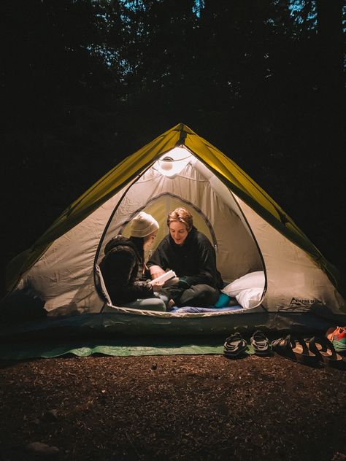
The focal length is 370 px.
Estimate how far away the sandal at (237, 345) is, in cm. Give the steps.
Edges: (235, 333), (235, 358)
Real span ≈ 18.6 cm
Apparent span = 358 - 333 = 25 px
Depth = focal length * real span / apparent span = 370 * 18.6 / 25 = 275.3 cm
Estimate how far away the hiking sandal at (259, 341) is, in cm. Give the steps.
Edges: (260, 331), (260, 355)
Real span ≈ 18.4 cm
Apparent span = 355 - 331 = 24 px
Depth = focal length * real span / apparent span = 370 * 18.4 / 24 = 283.7 cm
